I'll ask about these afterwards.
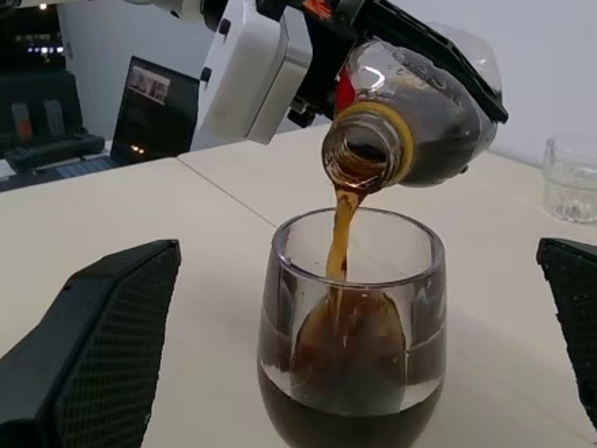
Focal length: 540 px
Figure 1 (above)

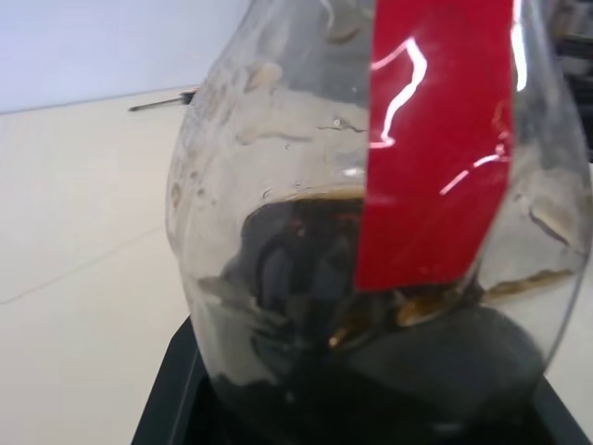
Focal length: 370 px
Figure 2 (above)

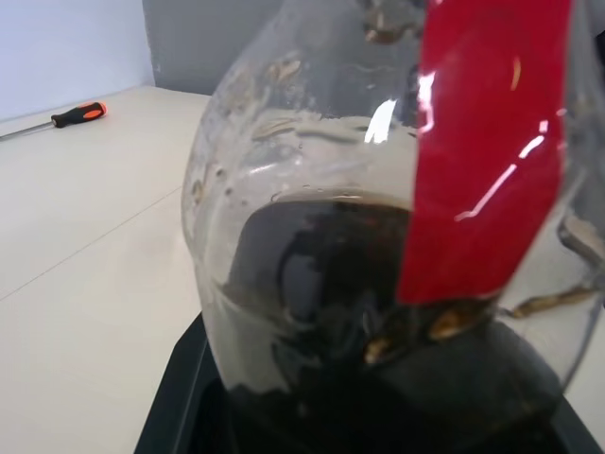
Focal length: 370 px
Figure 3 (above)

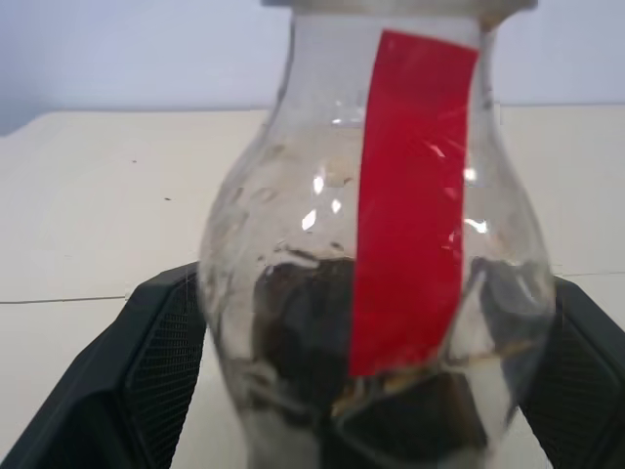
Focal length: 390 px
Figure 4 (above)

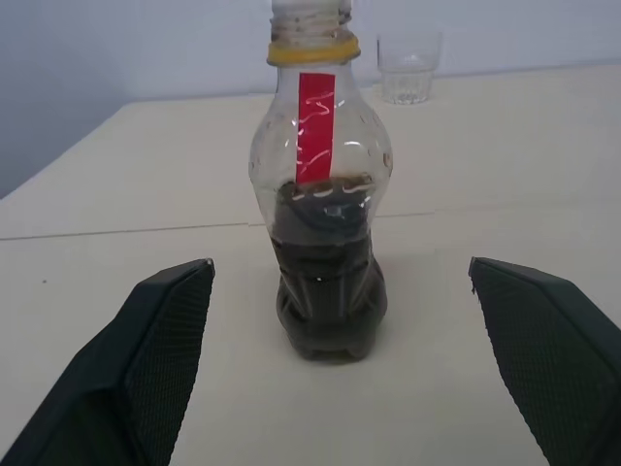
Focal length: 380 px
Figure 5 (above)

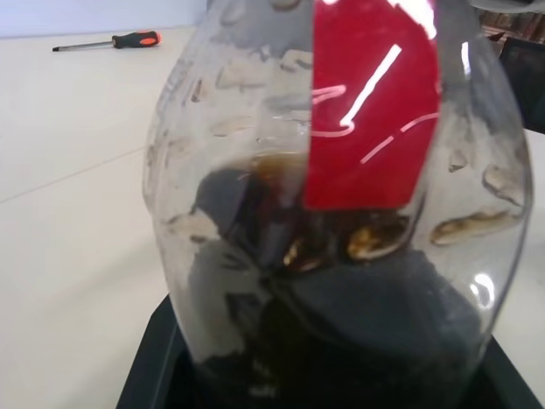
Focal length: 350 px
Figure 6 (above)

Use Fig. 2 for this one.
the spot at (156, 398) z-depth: 0.062 m
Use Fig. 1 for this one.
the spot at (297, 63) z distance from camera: 0.173 m
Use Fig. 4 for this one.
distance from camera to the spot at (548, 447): 0.073 m
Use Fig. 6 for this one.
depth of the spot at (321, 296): 0.081 m
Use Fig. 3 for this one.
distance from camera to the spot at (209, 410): 0.061 m
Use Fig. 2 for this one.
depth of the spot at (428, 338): 0.118 m
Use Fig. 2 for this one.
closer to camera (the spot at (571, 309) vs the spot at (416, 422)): The spot at (416, 422)
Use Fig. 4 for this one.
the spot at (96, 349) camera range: 0.061 m
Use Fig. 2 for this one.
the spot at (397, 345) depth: 0.115 m
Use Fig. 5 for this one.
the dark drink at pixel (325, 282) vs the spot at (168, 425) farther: The dark drink at pixel (325, 282)
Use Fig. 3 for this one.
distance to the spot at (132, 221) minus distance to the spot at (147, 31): -0.556 m
